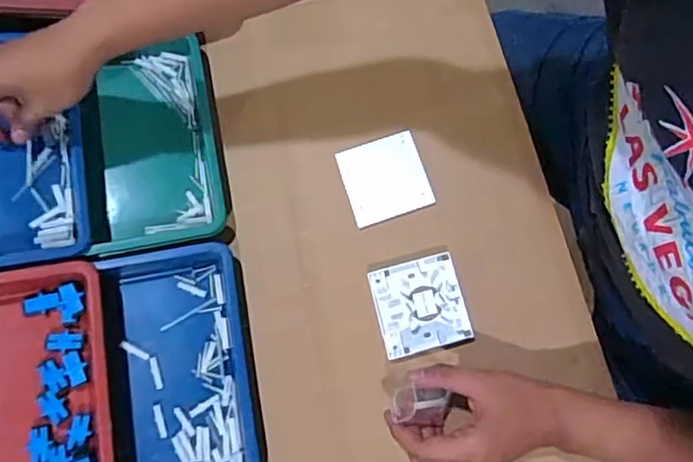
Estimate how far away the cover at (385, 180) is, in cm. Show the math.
Endpoints: (345, 193), (424, 166)
Physical size ≈ 9.0 cm
Size in the image = sqrt((424 - 345)^2 + (193 - 166)^2) = 83 px
Focal length ≈ 590 px
Distance from the camera = focal length * physical size / size in the image = 590 * 9.0 / 83 = 64.0 cm
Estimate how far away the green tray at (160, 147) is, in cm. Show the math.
Endpoints: (160, 45), (160, 248)
Physical size ≈ 21.6 cm
Size in the image = 248 - 45 = 203 px
Distance from the camera = focal length * physical size / size in the image = 590 * 21.6 / 203 = 62.8 cm
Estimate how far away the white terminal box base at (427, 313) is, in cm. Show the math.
Endpoints: (408, 259), (432, 352)
Physical size ≈ 9.7 cm
Size in the image = sqrt((432 - 408)^2 + (352 - 259)^2) = 96 px
Distance from the camera = focal length * physical size / size in the image = 590 * 9.7 / 96 = 59.6 cm
